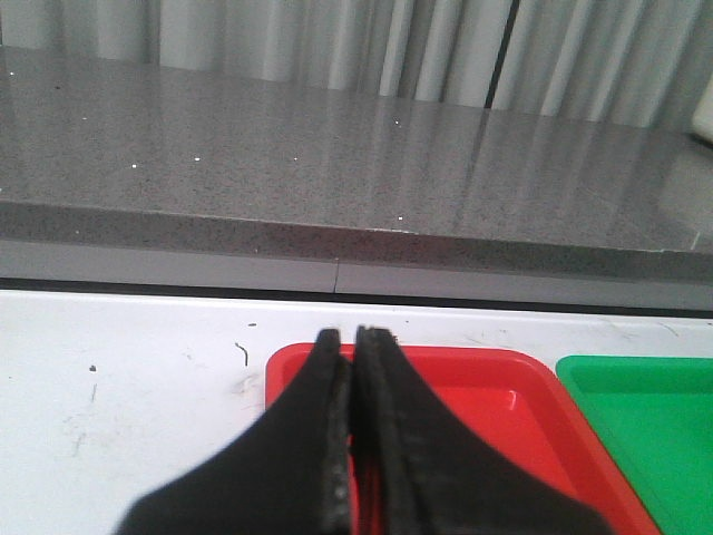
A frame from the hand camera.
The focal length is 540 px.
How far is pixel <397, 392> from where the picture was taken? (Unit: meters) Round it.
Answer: around 0.09 m
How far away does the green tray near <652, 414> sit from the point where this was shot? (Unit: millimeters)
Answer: around 518 mm
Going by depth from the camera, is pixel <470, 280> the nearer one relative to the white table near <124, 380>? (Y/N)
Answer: N
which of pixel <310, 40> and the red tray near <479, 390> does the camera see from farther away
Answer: pixel <310, 40>
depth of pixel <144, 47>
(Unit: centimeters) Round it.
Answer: around 108 cm
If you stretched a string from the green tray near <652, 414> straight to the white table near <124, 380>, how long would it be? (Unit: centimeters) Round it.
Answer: around 48 cm
